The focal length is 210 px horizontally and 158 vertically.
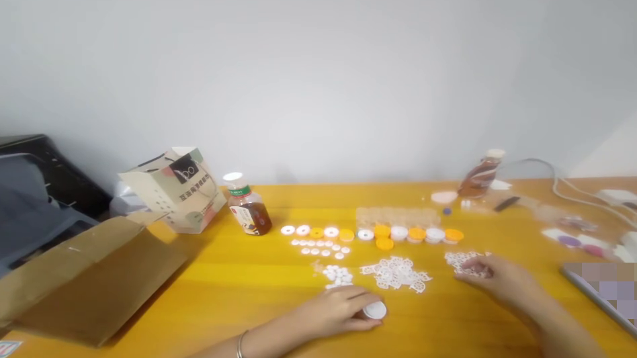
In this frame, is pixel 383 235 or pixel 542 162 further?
pixel 542 162

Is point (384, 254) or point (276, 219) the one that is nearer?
point (384, 254)

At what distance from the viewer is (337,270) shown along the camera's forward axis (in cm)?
37.6

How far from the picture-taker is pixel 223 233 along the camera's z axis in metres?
0.496

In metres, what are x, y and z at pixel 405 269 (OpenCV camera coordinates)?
(0.157, 0.217, 0.363)

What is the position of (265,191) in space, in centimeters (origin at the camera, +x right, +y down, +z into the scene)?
(-17.2, 5.5, 66.8)

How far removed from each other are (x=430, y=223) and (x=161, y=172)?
1.930 feet

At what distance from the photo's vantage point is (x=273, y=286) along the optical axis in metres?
0.348

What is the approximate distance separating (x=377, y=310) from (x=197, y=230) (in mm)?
453

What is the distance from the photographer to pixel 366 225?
48.8cm

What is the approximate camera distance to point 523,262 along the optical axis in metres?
0.382

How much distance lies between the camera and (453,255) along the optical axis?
0.397 m

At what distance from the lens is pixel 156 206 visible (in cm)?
44.6

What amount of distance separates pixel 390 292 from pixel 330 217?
0.249 m

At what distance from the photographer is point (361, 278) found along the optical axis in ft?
1.175

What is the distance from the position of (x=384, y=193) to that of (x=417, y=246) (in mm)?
241

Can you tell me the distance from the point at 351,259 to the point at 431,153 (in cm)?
117.8

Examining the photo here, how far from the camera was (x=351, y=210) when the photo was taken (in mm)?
544

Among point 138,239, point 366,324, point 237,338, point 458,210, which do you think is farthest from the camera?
point 458,210

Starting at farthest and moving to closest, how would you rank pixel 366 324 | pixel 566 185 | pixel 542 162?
pixel 542 162 > pixel 566 185 > pixel 366 324

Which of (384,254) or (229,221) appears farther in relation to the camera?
(229,221)

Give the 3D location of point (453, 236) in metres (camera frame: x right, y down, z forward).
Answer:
(0.279, 0.158, 0.433)

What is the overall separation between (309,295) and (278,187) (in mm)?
434
